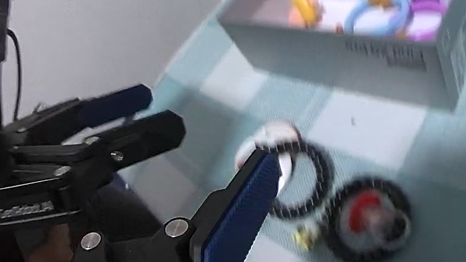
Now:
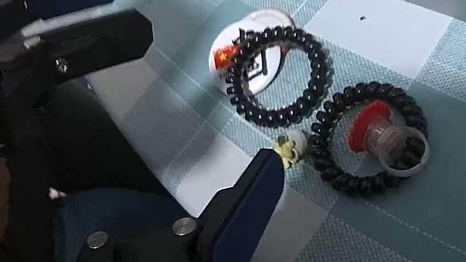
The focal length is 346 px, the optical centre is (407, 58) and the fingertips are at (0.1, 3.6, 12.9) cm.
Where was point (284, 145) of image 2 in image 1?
[303, 233]
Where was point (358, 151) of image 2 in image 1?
[358, 232]
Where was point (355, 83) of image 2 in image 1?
[352, 179]
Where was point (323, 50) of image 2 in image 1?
[324, 154]
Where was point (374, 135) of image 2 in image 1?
[368, 218]
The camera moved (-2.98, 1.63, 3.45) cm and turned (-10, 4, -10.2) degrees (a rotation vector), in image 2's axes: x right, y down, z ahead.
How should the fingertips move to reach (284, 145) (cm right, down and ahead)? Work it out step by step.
Same point in image 1: (303, 233)
Lens distortion: too large to triangulate
Depth by eye: about 13.8 cm
Right of the camera: about -5.2 cm
Down from the camera: about 3.7 cm
From the fingertips = (right, down, depth) - fingertips = (-5.2, 3.7, 13.8) - (0.1, 3.6, 12.9) = (-5.3, 0.1, 0.9) cm
Between the fingers? no
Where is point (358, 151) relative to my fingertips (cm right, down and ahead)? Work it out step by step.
Same point in image 1: (358, 232)
Lens distortion: too large to triangulate
Depth by eye: about 13.5 cm
Right of the camera: about -2.0 cm
Down from the camera: about 3.8 cm
From the fingertips = (right, down, depth) - fingertips = (-2.0, 3.8, 13.5) - (0.1, 3.6, 12.9) = (-2.1, 0.2, 0.6) cm
Between the fingers? maybe
